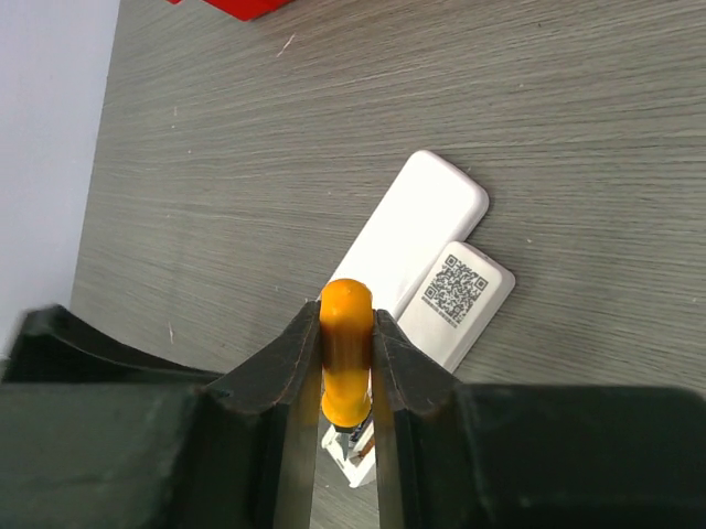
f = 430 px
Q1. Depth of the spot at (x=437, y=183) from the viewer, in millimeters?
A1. About 229 millimeters.

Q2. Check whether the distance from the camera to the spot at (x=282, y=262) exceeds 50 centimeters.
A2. No.

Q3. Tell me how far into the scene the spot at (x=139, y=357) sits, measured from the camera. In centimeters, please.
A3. About 25 centimeters.

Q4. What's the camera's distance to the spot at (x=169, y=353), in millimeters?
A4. About 430 millimeters.

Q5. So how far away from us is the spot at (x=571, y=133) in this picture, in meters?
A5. About 0.20 meters.

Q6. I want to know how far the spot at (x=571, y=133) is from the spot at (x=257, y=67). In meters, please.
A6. About 0.28 meters.

